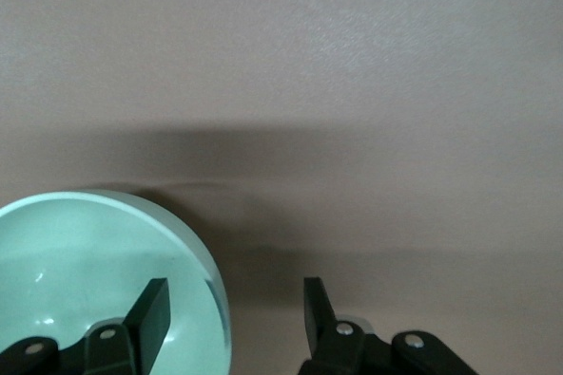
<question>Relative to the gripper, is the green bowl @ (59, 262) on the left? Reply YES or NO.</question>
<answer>YES.</answer>
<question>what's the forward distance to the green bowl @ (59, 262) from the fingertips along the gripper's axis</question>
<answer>The green bowl @ (59, 262): 4.0 centimeters.</answer>
